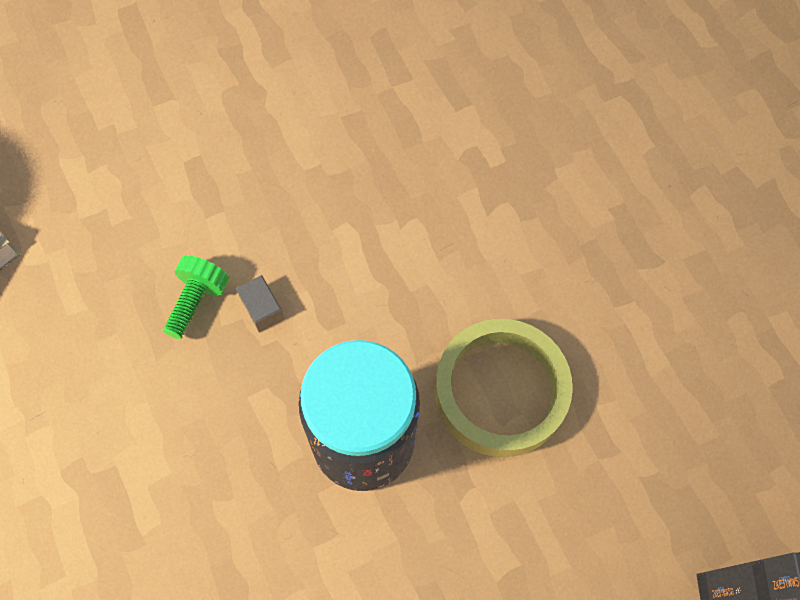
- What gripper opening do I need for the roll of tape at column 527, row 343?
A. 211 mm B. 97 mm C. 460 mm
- B
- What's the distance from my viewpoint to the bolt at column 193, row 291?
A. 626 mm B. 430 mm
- A
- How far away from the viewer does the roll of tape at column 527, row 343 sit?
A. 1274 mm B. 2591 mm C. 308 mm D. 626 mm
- D
